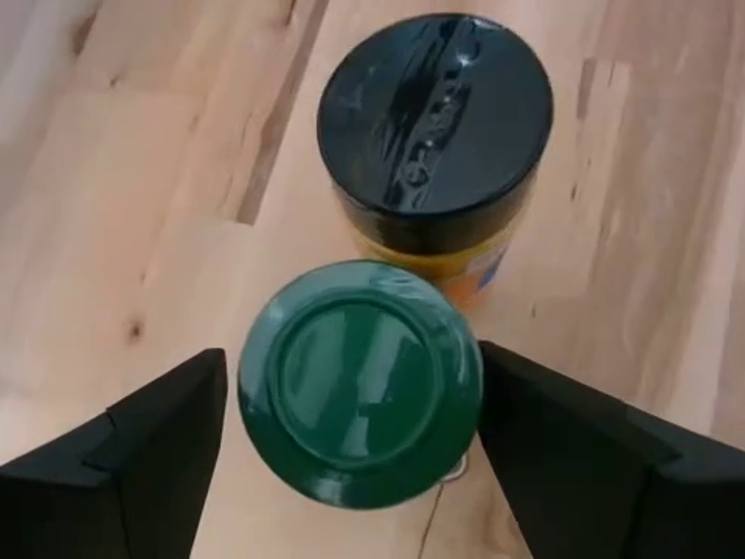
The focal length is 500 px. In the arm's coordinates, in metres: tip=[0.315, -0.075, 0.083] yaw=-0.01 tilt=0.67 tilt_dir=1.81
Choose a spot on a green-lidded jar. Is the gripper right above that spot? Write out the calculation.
Green-lidded jar: at (360, 382)
Spot straight below the gripper: (345, 372)
Error right in the image ≈ 0.004 m
Error up in the image ≈ -0.004 m
Image right, in the arm's axes = (cos(yaw), sin(yaw)) = (cos(-0.01), sin(-0.01)) = (1.000, -0.010)
Image up, in the arm's axes = (-sin(yaw), cos(yaw)) = (0.010, 1.000)
Move = error right × image right + error up × image up = 0.004 × (1.000, -0.010) + (-0.004) × (0.010, 1.000) = (0.004, -0.004) m
Goal = tip + move = (0.315, -0.075) + (0.004, -0.004) = (0.319, -0.079) m
Length of the move = √(0.004² + (-0.004)²) = 0.006 m
Lined up (within 0.02 m)? 0.006 < 0.02, so yes
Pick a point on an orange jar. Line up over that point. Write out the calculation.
Orange jar: at (435, 148)
Spot straight below the gripper: (345, 372)
Error right in the image ≈ 0.021 m
Error up in the image ≈ 0.038 m
Image right, in the arm's axes = (cos(yaw), sin(yaw)) = (cos(-0.01), sin(-0.01)) = (1.000, -0.010)
Image up, in the arm's axes = (-sin(yaw), cos(yaw)) = (0.010, 1.000)
Move = error right × image right + error up × image up = 0.021 × (1.000, -0.010) + 0.038 × (0.010, 1.000) = (0.021, 0.038) m
Goal = tip + move = (0.315, -0.075) + (0.021, 0.038) = (0.336, -0.037) m
Length of the move = √(0.021² + 0.038²) = 0.043 m
Lined up already (within 0.02 m)? 0.043 ≥ 0.02, so no
